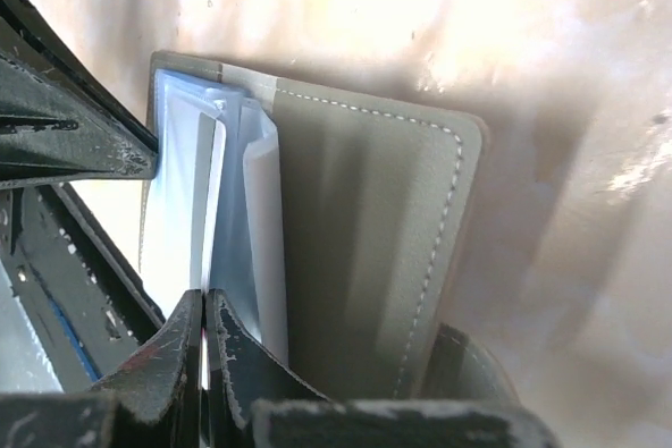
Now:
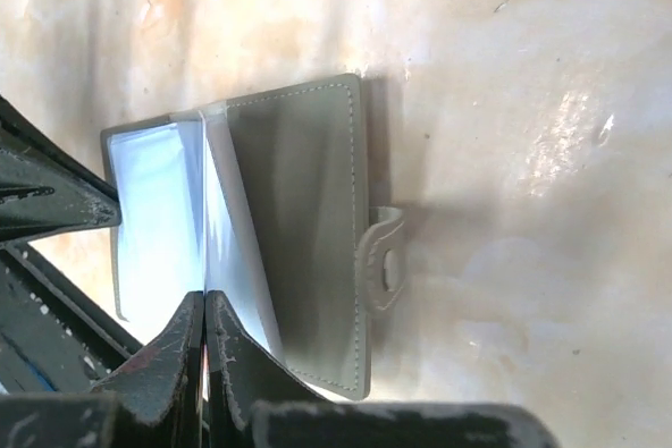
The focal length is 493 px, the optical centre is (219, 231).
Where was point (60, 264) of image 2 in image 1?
[93, 201]
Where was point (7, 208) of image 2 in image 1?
[21, 139]
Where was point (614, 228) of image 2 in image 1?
out of view
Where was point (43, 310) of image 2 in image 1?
[71, 249]
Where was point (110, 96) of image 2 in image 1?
[164, 7]
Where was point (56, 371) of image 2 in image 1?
[78, 317]
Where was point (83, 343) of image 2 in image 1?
[107, 295]
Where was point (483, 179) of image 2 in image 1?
out of view
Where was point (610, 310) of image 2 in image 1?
out of view
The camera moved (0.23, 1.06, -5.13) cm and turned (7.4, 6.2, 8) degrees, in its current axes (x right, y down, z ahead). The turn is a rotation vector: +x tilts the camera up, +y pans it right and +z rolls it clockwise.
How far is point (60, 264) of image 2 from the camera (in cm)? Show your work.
In image 1: (93, 201)
Lens distortion: small
With the camera's turn undone = (93, 201) rotated by (-7.4, -6.2, -8) degrees = (35, 287)
Shift in x = 35 − 60 = -25 px
Pixels from centre = 35 − 219 = -184 px
Depth = (focal length × move right − pixels from centre × move ahead) / shift = (493 × 0.23 − (-184) × (-5.13)) / (-25) = (113.39 − 943.92) / (-25) = -830.53 / (-25) = 33.2 cm
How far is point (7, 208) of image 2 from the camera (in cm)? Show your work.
In image 1: (21, 139)
Lens distortion: small
With the camera's turn undone = (21, 139) rotated by (-7.4, -6.2, -8) degrees = (-48, 234)
Shift in x = -48 − 7 = -55 px
Pixels from centre = -48 − 219 = -267 px
Depth = (focal length × move right − pixels from centre × move ahead) / shift = (493 × 0.23 − (-267) × (-5.13)) / (-55) = (113.39 − 1369.71) / (-55) = -1256.32 / (-55) = 22.8 cm
